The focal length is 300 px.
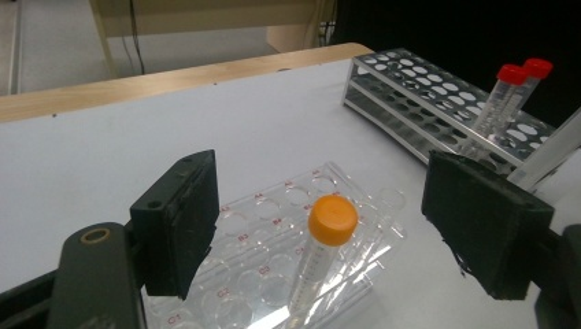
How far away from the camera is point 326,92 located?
18.12 inches

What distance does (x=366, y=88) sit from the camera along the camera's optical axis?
0.40 metres

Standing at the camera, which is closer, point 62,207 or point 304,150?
point 62,207

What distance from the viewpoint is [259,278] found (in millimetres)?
159

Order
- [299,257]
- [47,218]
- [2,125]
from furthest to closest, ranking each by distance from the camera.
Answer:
[2,125]
[47,218]
[299,257]

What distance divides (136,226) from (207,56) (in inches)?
86.45

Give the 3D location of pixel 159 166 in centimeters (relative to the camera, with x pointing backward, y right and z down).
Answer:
(-30.4, -13.4, 0.2)

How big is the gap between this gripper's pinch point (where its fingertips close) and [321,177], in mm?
110

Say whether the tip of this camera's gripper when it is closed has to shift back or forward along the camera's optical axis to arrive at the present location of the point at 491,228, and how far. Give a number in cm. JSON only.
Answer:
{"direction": "back", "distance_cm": 3.8}

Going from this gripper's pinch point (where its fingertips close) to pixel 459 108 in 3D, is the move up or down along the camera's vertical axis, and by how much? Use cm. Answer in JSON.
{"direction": "up", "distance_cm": 6.2}

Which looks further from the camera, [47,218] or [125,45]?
[125,45]

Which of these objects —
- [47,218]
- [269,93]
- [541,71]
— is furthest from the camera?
[269,93]

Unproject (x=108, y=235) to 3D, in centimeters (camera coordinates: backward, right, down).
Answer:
(-6.4, -3.9, 1.5)

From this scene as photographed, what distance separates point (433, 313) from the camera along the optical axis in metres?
0.23

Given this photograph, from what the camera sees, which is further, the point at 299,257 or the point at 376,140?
the point at 376,140

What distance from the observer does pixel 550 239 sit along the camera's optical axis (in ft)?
0.21

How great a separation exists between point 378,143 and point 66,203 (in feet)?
1.10

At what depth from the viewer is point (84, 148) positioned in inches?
12.16

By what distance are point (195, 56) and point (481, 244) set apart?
7.254 feet

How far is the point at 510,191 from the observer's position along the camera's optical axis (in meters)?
0.07

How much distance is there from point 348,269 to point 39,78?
83.17 inches

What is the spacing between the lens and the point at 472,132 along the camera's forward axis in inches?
11.44

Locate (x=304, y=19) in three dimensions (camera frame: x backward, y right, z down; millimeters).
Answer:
(-1736, 84, -848)

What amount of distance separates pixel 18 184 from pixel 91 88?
0.689ft

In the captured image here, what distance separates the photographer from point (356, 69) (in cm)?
40.6

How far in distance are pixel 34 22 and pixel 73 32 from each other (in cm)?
32.7

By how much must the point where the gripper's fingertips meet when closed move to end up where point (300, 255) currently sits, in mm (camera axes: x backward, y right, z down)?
(-60, -4, 50)
